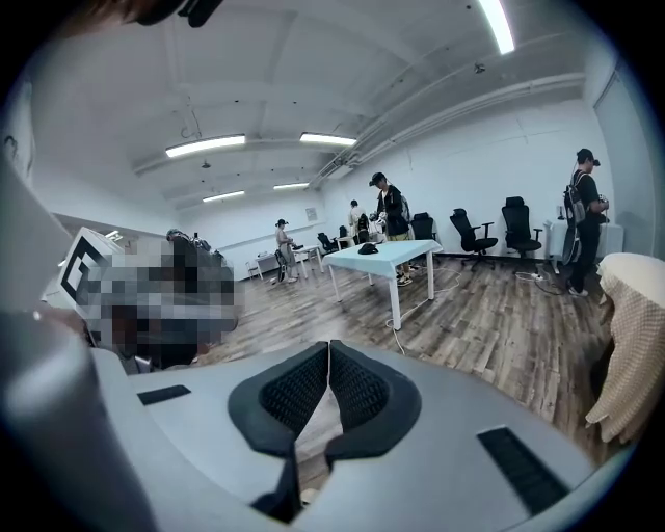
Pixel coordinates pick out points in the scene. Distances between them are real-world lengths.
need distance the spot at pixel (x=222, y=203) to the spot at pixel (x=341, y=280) Taking depth into account, the spot at pixel (x=222, y=203) and the spot at pixel (x=341, y=280) are 499.9 centimetres apart.
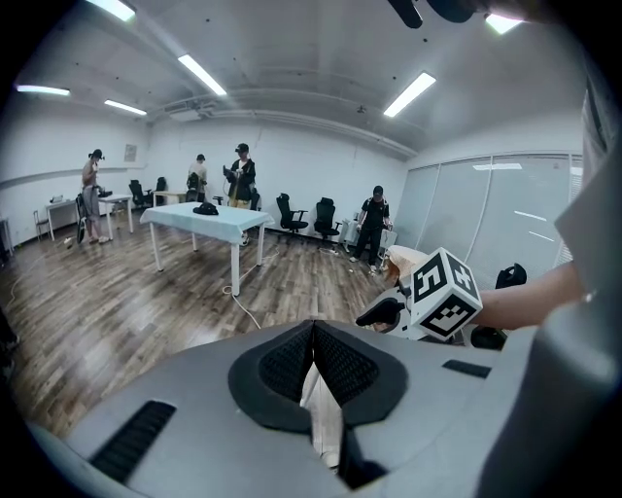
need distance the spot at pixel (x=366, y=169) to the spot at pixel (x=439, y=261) Taking depth into account, the spot at pixel (x=366, y=169) and the spot at pixel (x=439, y=261) are 394.6 centimetres apart.
